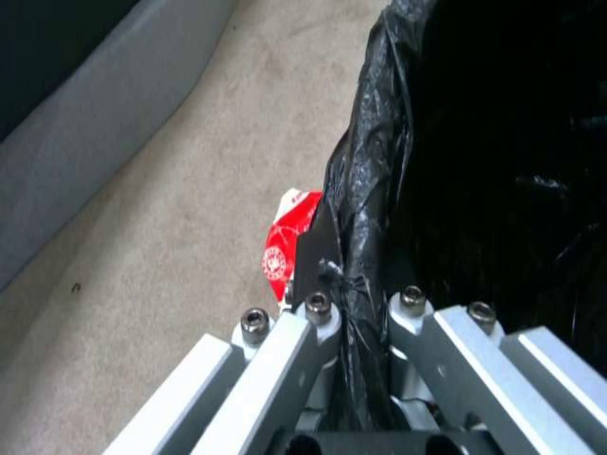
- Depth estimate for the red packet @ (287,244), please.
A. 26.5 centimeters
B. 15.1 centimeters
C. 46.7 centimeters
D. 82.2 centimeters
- C
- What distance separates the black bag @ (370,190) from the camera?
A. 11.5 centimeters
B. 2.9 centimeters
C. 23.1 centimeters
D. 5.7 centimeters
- A
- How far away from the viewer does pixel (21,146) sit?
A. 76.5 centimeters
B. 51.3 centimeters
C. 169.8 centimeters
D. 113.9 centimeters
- B
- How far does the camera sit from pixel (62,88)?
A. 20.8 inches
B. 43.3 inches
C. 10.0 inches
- A
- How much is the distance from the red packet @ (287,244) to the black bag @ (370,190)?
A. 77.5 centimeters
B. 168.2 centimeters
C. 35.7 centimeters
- C
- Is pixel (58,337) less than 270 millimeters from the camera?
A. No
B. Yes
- A
